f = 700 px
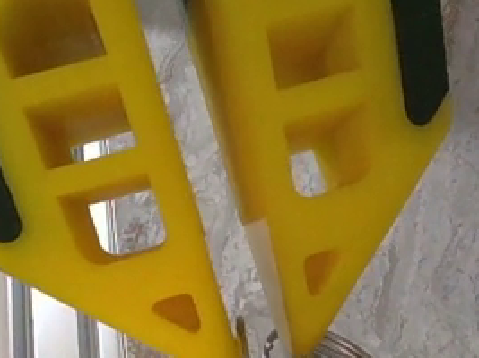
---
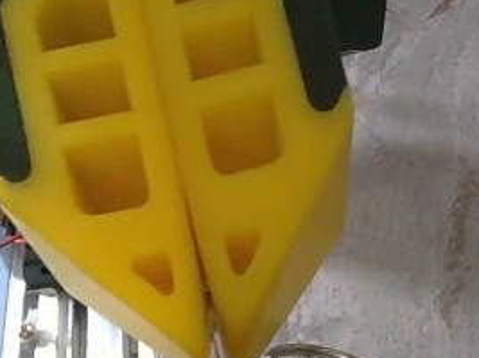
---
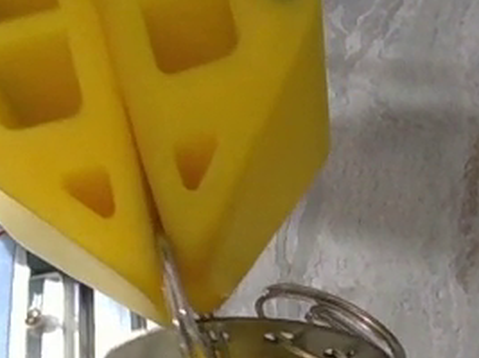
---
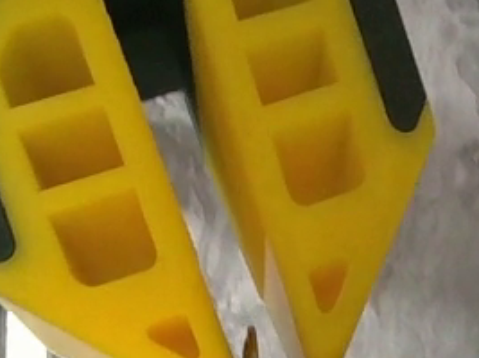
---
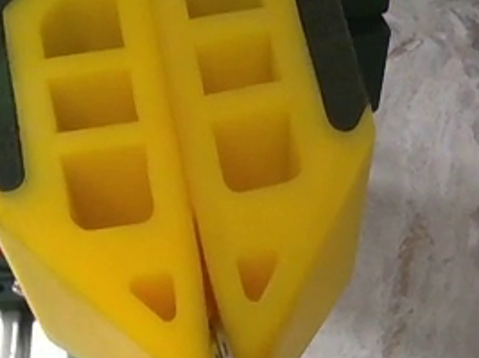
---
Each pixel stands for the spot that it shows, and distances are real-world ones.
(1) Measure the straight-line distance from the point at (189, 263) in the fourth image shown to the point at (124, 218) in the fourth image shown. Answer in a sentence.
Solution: The point at (189, 263) in the fourth image shown and the point at (124, 218) in the fourth image shown sit about 0.010 metres from each other.
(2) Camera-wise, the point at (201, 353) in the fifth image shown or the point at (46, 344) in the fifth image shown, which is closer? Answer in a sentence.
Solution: Looking at the point at (201, 353) in the fifth image shown and the point at (46, 344) in the fifth image shown, the camera sits closer to the point at (201, 353) in the fifth image shown.
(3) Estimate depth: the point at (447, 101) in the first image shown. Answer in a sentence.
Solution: The distance from the camera to the point at (447, 101) in the first image shown is 0.086 metres.
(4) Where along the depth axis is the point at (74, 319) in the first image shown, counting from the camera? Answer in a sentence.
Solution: The estimated depth of the point at (74, 319) in the first image shown from the camera is 0.325 metres.
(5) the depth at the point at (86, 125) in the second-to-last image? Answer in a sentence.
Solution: Along the camera's viewing axis, the point at (86, 125) in the second-to-last image is 0.088 metres out.
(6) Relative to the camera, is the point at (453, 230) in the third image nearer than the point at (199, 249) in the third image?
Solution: nope
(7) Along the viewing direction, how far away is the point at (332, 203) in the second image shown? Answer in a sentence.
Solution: From where the picture was taken, the point at (332, 203) in the second image shown is about 0.101 metres away.
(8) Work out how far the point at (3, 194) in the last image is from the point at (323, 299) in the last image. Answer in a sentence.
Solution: The 3D distance between the point at (3, 194) in the last image and the point at (323, 299) in the last image comes to 0.043 metres.
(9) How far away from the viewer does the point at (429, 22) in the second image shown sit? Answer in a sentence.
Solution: The picture puts the point at (429, 22) in the second image shown at a depth of 0.589 metres.
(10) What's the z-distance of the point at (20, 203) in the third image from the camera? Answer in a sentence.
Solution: The depth of the point at (20, 203) in the third image is 0.077 metres.
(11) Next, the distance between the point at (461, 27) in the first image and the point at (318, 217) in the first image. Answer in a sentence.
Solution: The distance separating the point at (461, 27) in the first image and the point at (318, 217) in the first image is roughly 0.342 metres.
